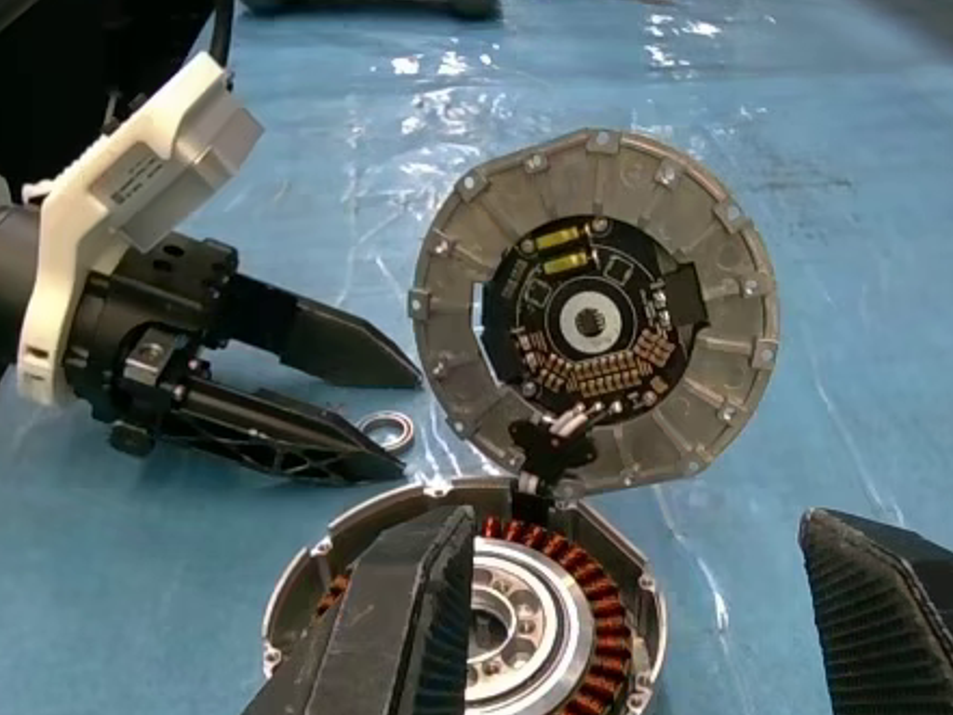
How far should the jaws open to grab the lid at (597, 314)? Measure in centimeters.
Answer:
9.1 centimeters
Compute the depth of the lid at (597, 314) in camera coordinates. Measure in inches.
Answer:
8.5 inches
